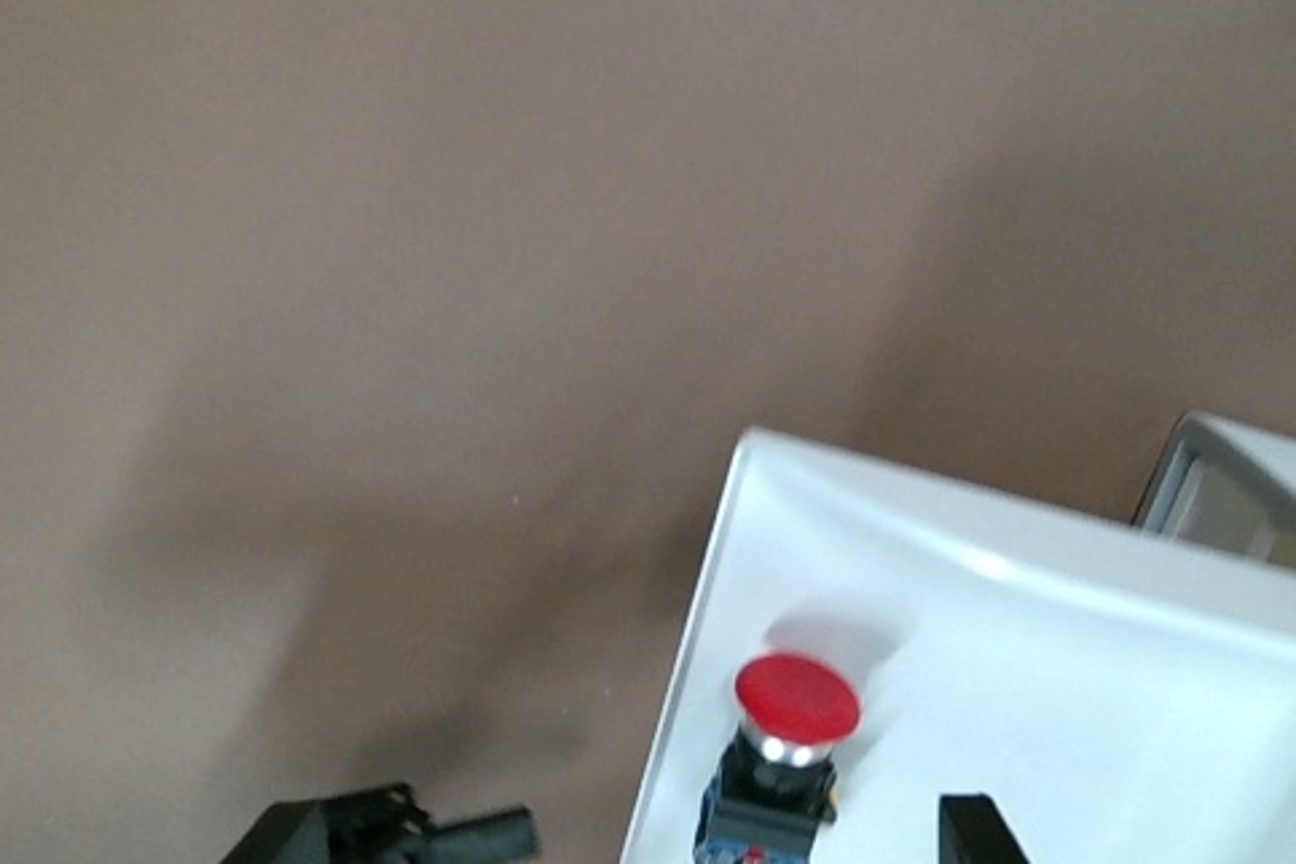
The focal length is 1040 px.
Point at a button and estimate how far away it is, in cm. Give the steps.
Pixel: (776, 779)
Edge pixels: (717, 765), (833, 798)
Size in the image = sqrt((833 - 717)^2 + (798 - 765)^2) = 121 px
True size ≈ 3.8 cm
Distance from the camera = focal length * true size / size in the image = 1040 * 3.8 / 121 = 32.7 cm
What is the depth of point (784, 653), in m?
0.325
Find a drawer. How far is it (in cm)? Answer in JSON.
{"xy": [1125, 704], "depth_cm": 32.6}
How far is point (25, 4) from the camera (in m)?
0.421
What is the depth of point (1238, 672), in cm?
31.6
